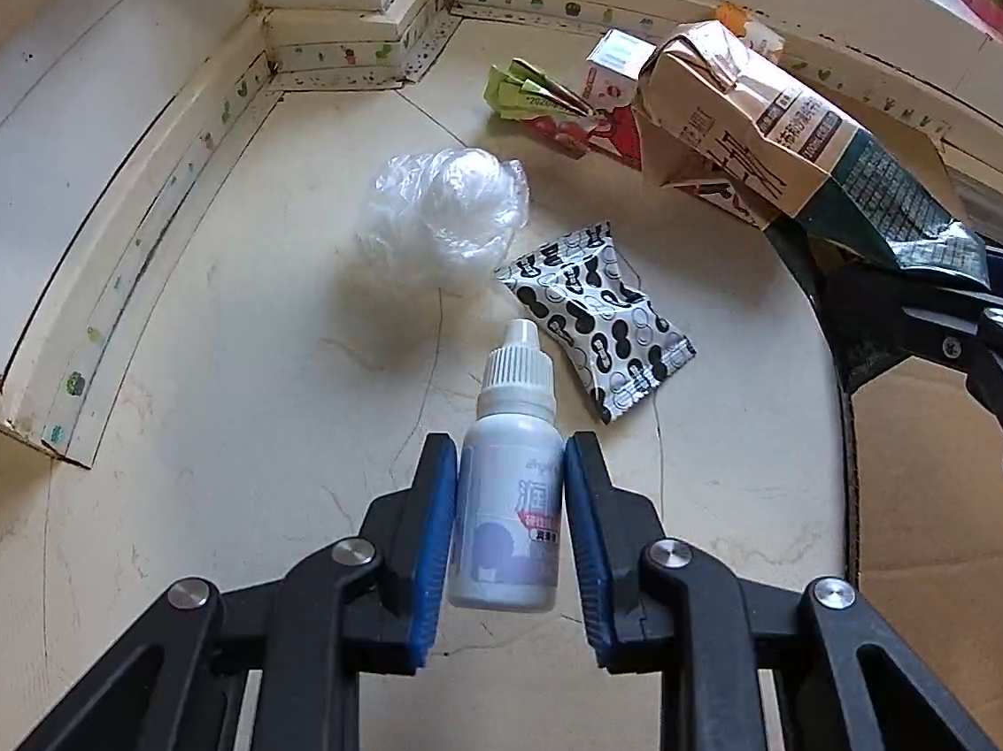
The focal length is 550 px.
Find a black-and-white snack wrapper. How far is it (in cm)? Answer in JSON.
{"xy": [597, 319], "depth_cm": 20.4}
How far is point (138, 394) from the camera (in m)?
0.195
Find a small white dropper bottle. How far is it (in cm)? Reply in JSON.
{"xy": [509, 493], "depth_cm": 10.9}
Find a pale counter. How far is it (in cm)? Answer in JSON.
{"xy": [220, 512], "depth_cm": 17.6}
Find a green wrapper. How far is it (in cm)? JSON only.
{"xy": [520, 88], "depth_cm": 24.8}
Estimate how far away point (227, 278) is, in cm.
22.7
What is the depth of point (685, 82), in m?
0.120
